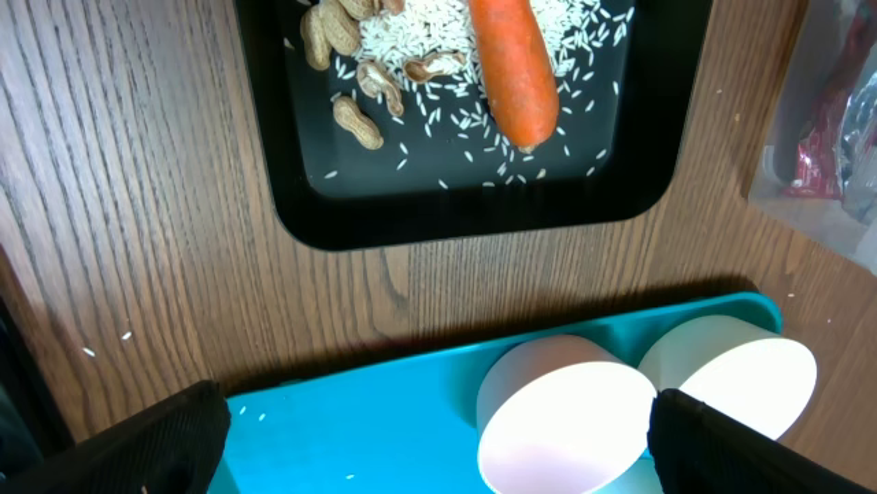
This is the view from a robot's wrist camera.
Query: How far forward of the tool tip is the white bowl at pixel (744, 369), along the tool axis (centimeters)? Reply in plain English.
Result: Ignoring sideways offset, the white bowl at pixel (744, 369) is ahead of the fingertips along the gripper's pointing direction by 14.9 cm.
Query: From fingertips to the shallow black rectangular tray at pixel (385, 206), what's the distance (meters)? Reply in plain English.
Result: The shallow black rectangular tray at pixel (385, 206) lies roughly 0.147 m from the fingertips.
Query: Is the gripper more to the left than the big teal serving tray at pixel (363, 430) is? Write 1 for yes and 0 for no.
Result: 0
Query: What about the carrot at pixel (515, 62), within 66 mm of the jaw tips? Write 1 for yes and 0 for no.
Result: 0
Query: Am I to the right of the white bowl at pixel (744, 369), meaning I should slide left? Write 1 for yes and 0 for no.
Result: 0
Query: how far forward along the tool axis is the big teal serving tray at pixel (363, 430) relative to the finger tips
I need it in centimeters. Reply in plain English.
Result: The along-axis distance from the fingertips to the big teal serving tray at pixel (363, 430) works out to 14.5 cm.
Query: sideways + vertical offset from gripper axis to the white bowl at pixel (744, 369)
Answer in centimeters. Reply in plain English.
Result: To center the white bowl at pixel (744, 369) on the tool axis, the gripper moves 19.5 cm to the right and 12.1 cm down.
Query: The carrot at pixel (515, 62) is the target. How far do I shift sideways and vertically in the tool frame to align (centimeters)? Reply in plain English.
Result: The alignment correction needed for the carrot at pixel (515, 62) in the gripper's frame is 3.2 cm to the right and 6.0 cm up.
